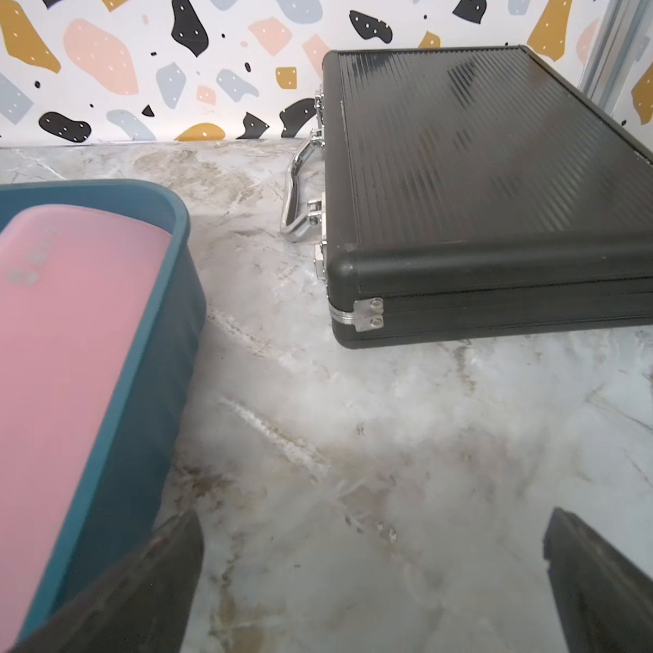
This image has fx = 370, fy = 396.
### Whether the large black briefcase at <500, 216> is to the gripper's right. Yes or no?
yes

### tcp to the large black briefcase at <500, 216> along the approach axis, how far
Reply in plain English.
Approximately 125 mm.

